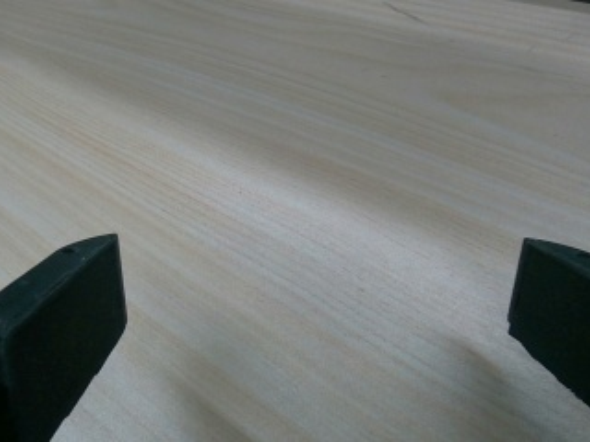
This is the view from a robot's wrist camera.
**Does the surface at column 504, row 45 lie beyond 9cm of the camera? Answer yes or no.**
Yes

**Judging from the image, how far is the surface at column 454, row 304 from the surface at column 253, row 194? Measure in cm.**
Somewhere around 7.5cm.

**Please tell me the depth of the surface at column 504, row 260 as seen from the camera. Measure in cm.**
It's about 12.2cm away.

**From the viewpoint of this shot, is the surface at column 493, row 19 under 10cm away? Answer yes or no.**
No

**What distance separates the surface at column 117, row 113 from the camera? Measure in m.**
I'd estimate 0.178m.

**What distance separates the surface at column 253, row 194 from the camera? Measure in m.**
I'd say 0.144m.

